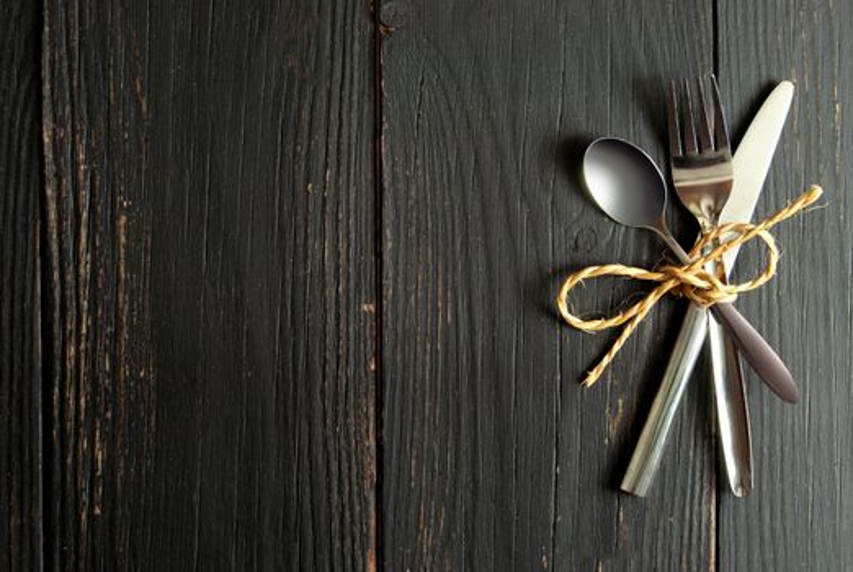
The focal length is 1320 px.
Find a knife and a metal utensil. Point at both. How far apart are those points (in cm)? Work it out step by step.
Knife: pixel (696, 317), depth: about 63.2 cm
Metal utensil: pixel (706, 206), depth: about 63.2 cm
Offset in the image plane: about 5.4 cm
Depth offset = 63.2 - 63.2 = 0.0 cm
Distance = sqrt(offset in the image plane^2 + depth offset^2) = sqrt(5.4^2 + 0.0^2) = 5.4 cm
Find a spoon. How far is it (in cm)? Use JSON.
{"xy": [646, 210], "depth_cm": 63.2}
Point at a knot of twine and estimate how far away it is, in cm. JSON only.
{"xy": [682, 277], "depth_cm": 62.1}
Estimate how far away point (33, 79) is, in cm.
59.2
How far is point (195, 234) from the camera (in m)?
0.60
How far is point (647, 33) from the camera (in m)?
0.65
